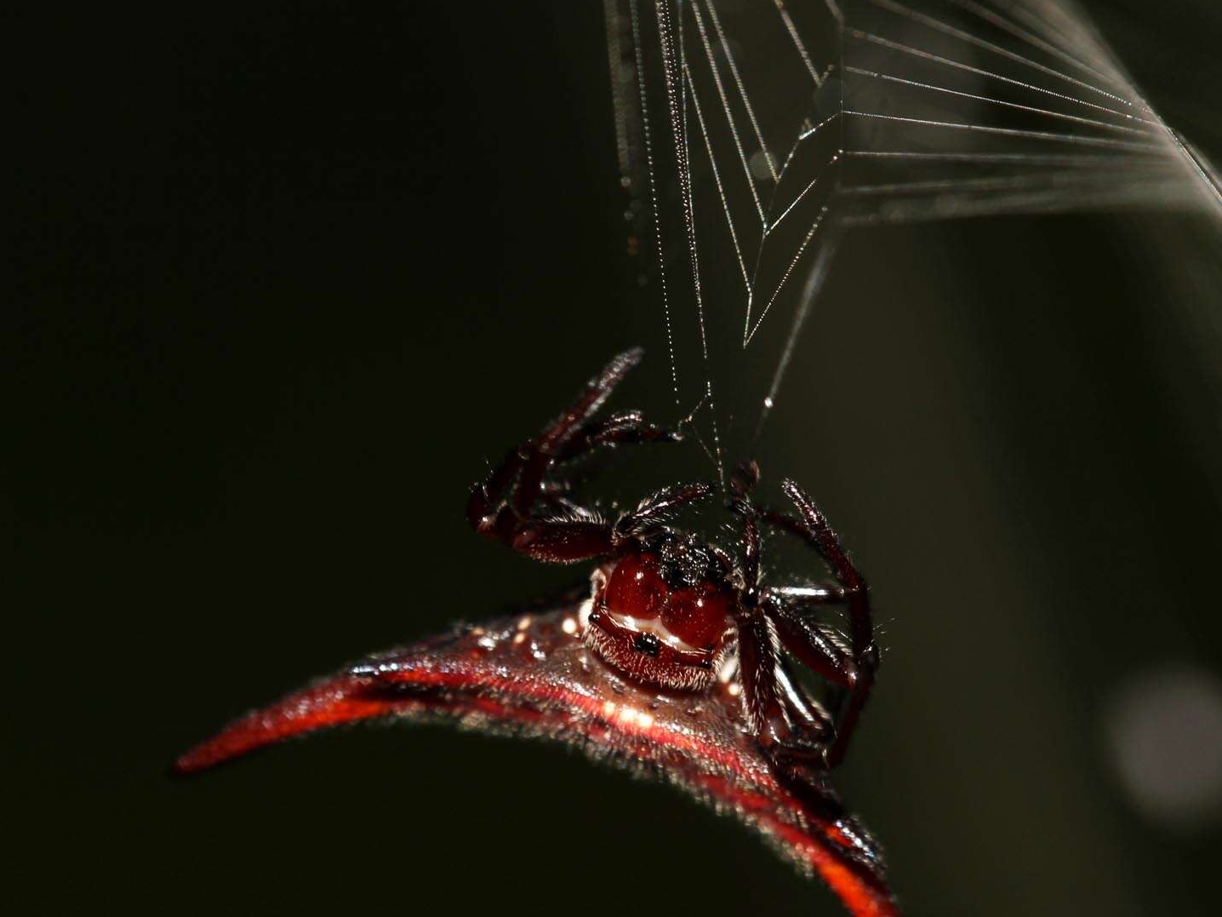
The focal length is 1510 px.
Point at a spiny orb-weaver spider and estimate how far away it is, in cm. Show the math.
Position in the image: (691, 583)
Opposite edges: (516, 449), (859, 711)
Apparent size = √((859 - 516)² + (711 - 449)²) = 432 px
True size ≈ 1.1 cm
Depth = focal length · true size / apparent size = 1510 · 1.1 / 432 = 3.8 cm
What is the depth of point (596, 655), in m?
0.039
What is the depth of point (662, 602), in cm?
3.8
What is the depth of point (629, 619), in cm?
3.9
